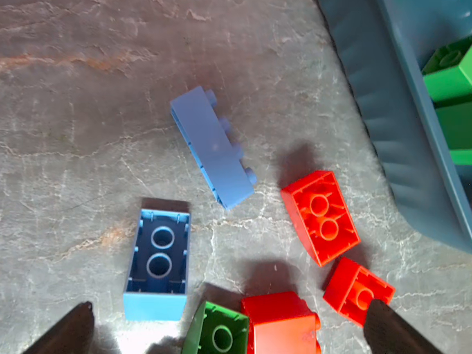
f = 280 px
Prompt: To move the view from the blue brick at (230, 180) over to the green square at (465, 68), should the frame pan left or right? Return JSON.
Response: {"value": "right"}

Prompt: From the camera's view, is the claim 'the green square is not left of the green brick at (217, 337)' mistaken? Return JSON.
Response: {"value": "no"}

